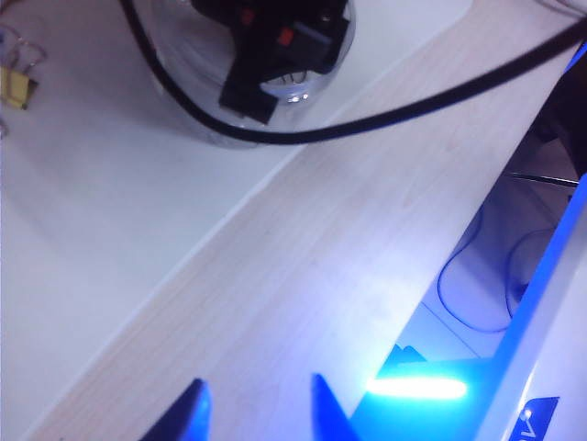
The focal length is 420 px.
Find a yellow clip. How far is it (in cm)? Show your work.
Pixel: (16, 87)
Edges: (6, 102), (21, 72)
Span in the image = sqrt((21 - 6)^2 + (102 - 72)^2) = 34 px
Physical span ≈ 1.6 cm
Distance from the camera = focal length * physical span / span in the image = 420 * 1.6 / 34 = 19.8 cm
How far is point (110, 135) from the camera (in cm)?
22.1
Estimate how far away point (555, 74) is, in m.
0.475
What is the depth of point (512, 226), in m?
1.389
